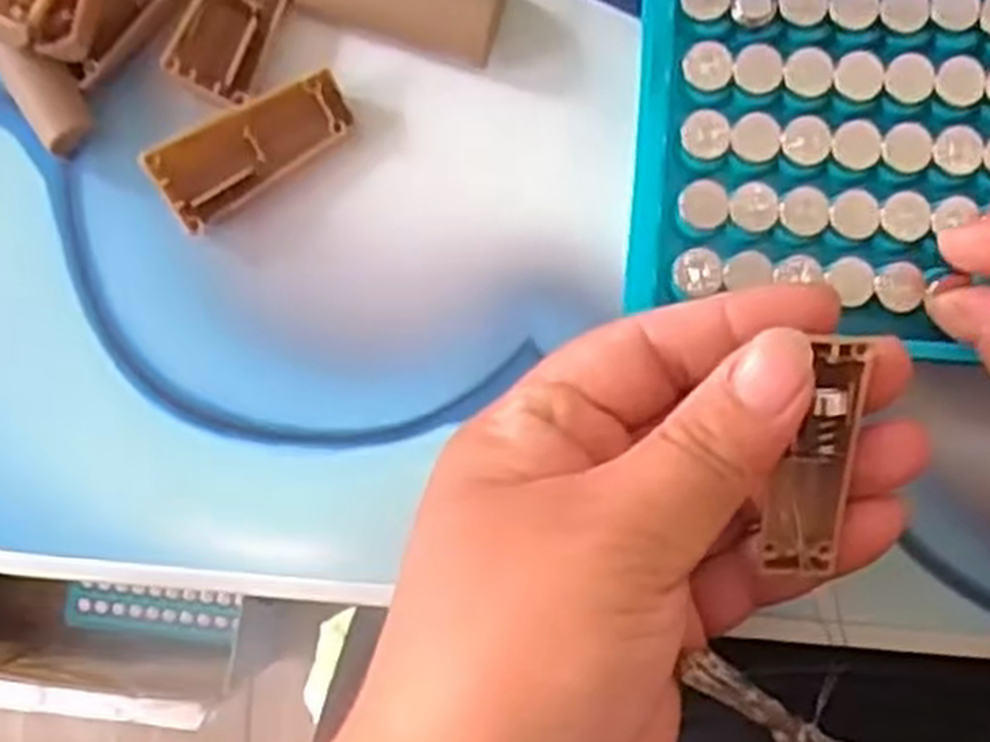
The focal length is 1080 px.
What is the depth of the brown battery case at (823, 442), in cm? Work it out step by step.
Edges: (836, 336), (792, 576)
True span ≈ 5.0 cm
Span in the image = √((836 - 792)² + (576 - 336)²) = 244 px
Distance = focal length · true span / span in the image = 1080 · 5.0 / 244 = 22.1 cm
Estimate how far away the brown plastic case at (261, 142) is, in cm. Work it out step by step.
Edges: (163, 198), (348, 104)
True span ≈ 5.0 cm
Span in the image = √((348 - 163)² + (198 - 104)²) = 208 px
Distance = focal length · true span / span in the image = 1080 · 5.0 / 208 = 26.0 cm
